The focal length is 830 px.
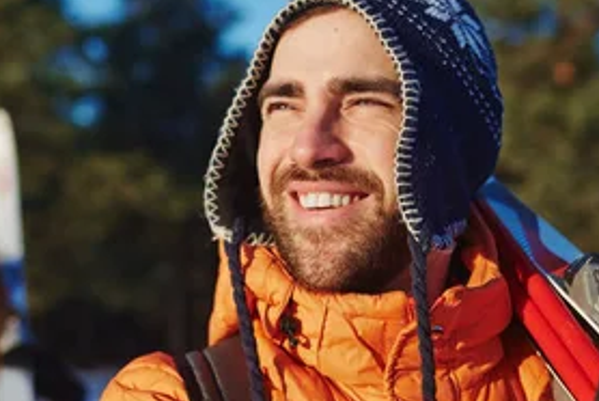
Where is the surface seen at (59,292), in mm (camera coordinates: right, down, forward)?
(-4857, 1842, 16296)

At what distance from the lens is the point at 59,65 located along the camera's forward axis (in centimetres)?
1662

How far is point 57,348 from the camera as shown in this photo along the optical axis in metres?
22.8

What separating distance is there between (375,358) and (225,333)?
285 mm

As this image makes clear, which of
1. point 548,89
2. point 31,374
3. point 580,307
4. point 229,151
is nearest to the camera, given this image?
point 580,307

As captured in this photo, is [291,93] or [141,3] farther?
[141,3]

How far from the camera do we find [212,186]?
1.58m

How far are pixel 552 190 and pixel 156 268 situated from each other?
368 inches

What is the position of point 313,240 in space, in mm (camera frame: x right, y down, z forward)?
(21, 66, 1380)

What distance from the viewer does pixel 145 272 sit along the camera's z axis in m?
18.4

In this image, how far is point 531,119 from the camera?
12.5 m

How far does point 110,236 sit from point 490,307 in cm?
1626

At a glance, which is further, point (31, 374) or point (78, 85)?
point (78, 85)

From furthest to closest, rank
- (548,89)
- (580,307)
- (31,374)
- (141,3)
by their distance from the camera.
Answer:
1. (141,3)
2. (548,89)
3. (31,374)
4. (580,307)

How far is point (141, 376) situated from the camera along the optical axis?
4.13 ft

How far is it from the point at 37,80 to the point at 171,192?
10.7ft

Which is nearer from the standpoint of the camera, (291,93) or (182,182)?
(291,93)

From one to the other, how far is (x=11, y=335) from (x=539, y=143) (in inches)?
436

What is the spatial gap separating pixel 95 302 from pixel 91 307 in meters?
0.91

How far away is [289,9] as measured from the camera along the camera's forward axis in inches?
57.3

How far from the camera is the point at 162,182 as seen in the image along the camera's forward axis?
15682mm

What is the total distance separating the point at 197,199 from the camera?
16.2 meters

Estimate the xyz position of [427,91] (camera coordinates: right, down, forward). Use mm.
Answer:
(199, -171, 1395)
